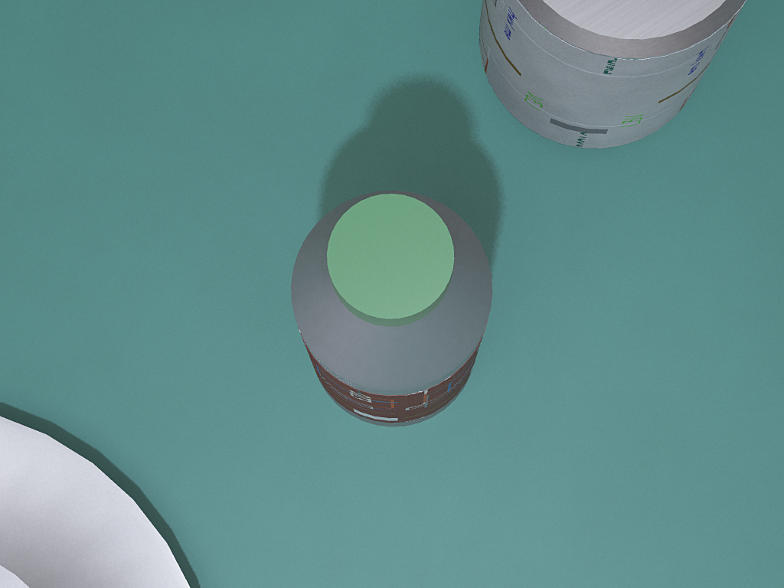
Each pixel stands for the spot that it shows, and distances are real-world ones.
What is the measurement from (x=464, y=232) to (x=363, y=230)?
0.158 feet

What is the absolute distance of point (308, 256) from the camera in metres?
0.475

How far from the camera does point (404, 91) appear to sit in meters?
0.603

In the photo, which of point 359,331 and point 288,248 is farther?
point 288,248

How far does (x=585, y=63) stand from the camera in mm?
506

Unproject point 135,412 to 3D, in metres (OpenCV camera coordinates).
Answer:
(-0.081, 0.038, 0.587)

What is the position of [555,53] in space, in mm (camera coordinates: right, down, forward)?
(45, -66, 511)

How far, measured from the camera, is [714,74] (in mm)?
604

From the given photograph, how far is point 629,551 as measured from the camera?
1.900ft

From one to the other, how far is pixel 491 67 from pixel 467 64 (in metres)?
0.025

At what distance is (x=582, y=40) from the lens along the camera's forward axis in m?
0.494

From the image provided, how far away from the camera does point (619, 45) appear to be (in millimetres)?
493

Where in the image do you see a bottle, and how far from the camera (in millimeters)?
(392, 305), 434 millimeters

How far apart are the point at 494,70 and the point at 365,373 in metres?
0.144

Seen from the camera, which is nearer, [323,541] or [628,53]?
[628,53]

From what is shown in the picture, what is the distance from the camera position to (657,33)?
49.2cm

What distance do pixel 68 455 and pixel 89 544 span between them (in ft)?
0.092

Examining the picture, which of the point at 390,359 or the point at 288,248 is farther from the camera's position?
the point at 288,248
